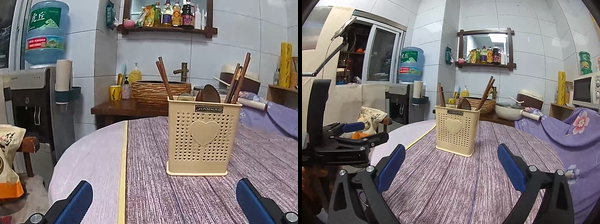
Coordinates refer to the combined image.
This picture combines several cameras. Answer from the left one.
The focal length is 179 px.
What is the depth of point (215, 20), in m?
1.203
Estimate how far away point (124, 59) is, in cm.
134.0
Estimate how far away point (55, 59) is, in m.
0.846
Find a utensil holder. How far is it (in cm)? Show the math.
Location: (203, 137)
Endpoints: (168, 135), (234, 139)
Span in pixels = √((234 - 168)² + (139 - 135)²) = 66 px
Actual span ≈ 13.1 cm
Depth = focal length · actual span / span in pixels = 179 · 13.1 / 66 = 35.5 cm
